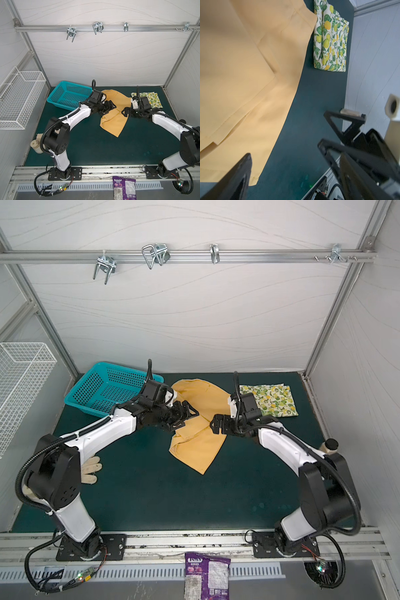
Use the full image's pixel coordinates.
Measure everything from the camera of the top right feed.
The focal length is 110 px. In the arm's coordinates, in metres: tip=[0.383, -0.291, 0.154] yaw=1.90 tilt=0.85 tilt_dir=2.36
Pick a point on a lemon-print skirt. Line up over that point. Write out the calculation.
Lemon-print skirt: pixel (330, 39)
Where the gripper would land: (236, 121)
Error right in the image ≈ 0.269 m
Error up in the image ≈ 0.180 m
Image right, in the arm's axes = (cos(yaw), sin(yaw)) = (cos(1.90), sin(1.90)) = (-0.323, 0.946)
Image up, in the arm's axes = (-sin(yaw), cos(yaw)) = (-0.946, -0.323)
Move = error right * image right + error up * image up = 0.269 * (-0.323, 0.946) + 0.180 * (-0.946, -0.323) = (-0.257, 0.196) m
Goal = tip + move = (0.383, -0.291) + (-0.257, 0.196) = (0.126, -0.095) m
Length of the move = sqrt((-0.257)^2 + 0.196^2) = 0.323 m
Lined up before moving (within 0.02 m)? 0.323 >= 0.02, so no
